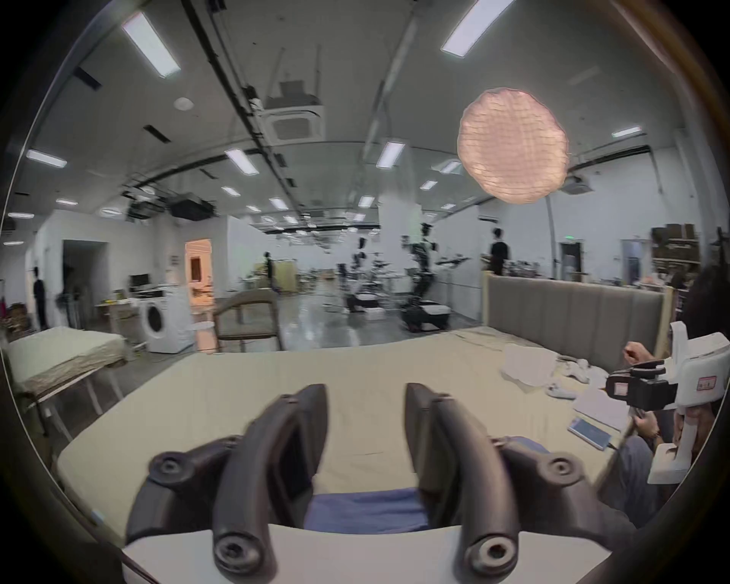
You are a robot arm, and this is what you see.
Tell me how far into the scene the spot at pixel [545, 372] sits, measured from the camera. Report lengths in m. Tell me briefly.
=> About 0.61 m.
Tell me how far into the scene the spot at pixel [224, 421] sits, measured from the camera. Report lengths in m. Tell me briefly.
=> About 0.50 m.
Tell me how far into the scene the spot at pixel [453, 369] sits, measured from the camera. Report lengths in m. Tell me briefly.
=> About 0.84 m.
